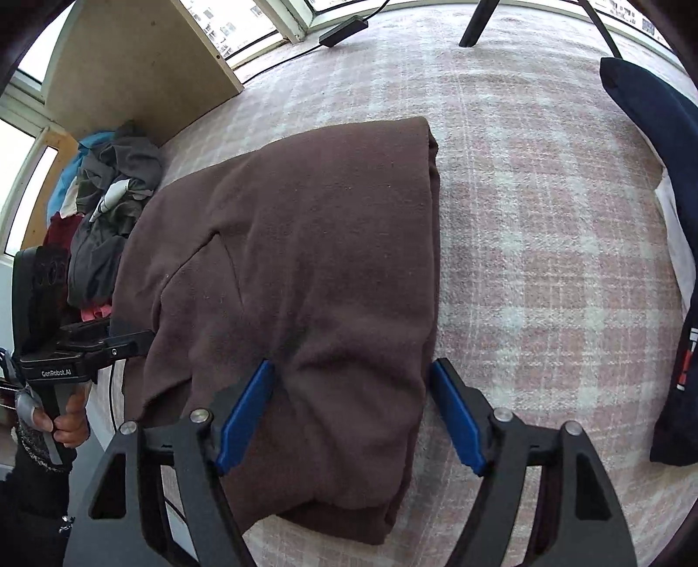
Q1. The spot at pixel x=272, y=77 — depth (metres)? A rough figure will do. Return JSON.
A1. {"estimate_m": 0.26}

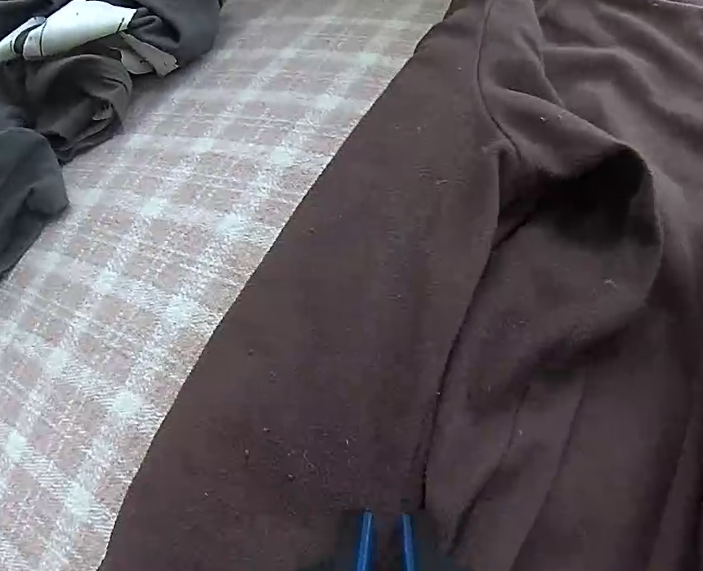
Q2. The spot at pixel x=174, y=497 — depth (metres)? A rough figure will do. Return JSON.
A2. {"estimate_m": 0.12}

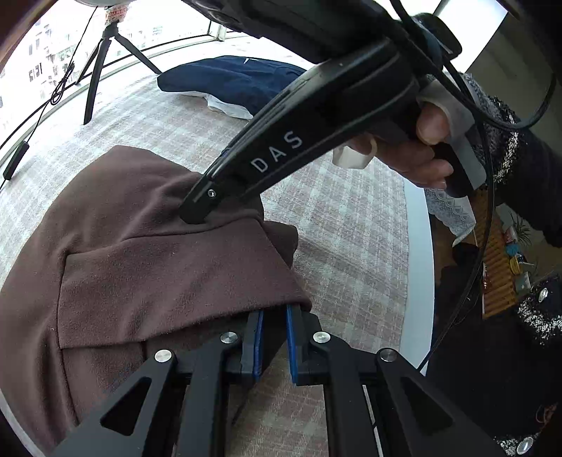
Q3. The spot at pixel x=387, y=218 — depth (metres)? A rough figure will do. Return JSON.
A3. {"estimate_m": 0.25}

